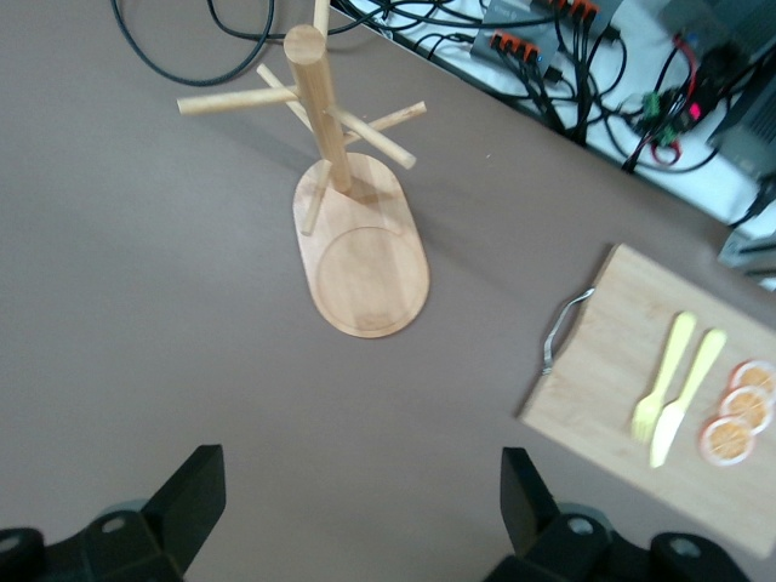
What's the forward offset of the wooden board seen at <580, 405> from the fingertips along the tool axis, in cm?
Looks like 37 cm.

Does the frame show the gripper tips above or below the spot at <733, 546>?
In the frame, the gripper tips are above the spot at <733, 546>.

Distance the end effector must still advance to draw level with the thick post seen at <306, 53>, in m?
Roughly 0.12 m ahead of the tips.

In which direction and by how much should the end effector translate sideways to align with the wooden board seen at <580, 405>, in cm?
For the wooden board seen at <580, 405>: 23 cm right.

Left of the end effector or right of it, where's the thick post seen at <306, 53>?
That's left.

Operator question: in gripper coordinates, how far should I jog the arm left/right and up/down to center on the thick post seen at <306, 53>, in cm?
The sideways and vertical offset from the gripper's axis to the thick post seen at <306, 53> is 4 cm left and 19 cm up.

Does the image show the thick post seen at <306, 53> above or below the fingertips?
The thick post seen at <306, 53> appears above the fingertips in the image.

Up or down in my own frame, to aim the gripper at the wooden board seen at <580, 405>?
For pointing at the wooden board seen at <580, 405>, the required vertical shift in the gripper's own frame is down.

